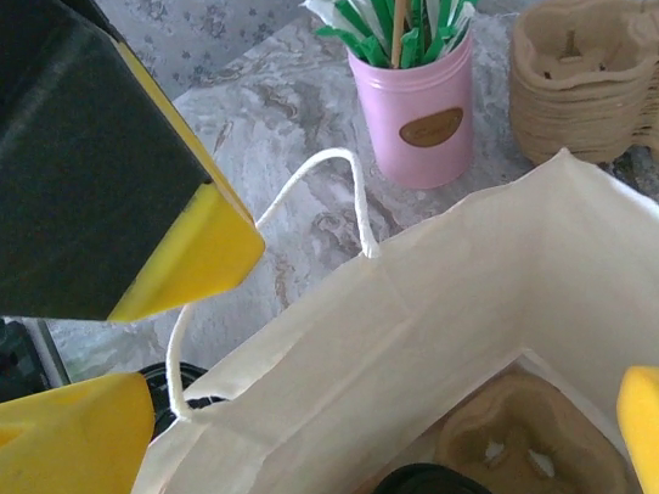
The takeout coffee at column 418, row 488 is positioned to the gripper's right.
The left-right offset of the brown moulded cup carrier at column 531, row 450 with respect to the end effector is four inches to the right.
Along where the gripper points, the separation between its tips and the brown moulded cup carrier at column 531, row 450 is six inches.
